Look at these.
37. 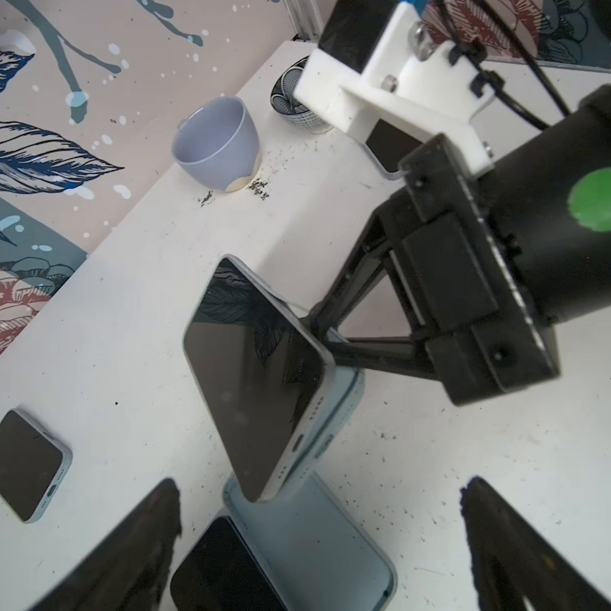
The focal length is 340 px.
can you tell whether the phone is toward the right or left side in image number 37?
left

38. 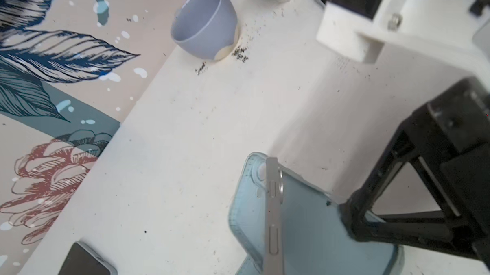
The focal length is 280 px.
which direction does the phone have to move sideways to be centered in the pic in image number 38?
right

